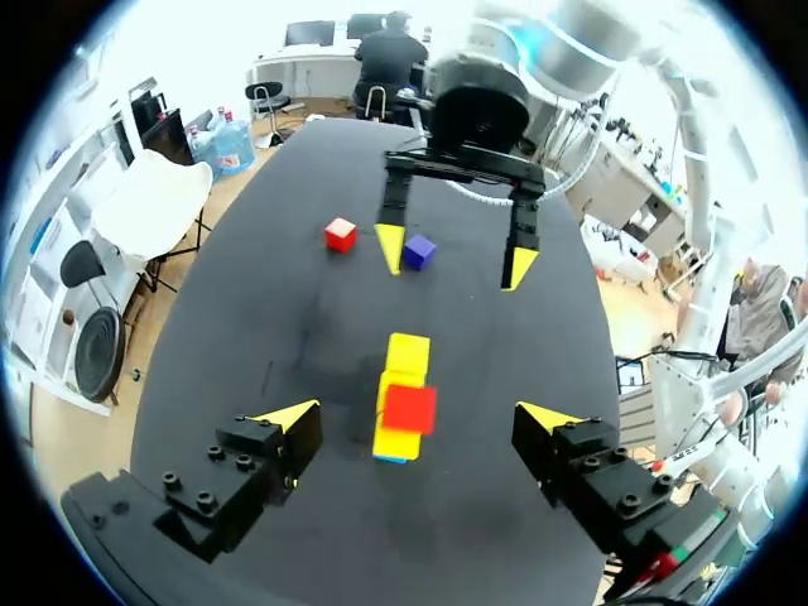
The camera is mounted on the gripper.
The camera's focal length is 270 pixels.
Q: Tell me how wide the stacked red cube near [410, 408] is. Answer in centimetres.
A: 3.3
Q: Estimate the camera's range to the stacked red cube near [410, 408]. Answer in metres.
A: 0.157
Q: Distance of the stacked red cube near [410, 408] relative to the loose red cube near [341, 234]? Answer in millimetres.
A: 245
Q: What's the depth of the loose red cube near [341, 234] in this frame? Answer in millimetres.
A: 321
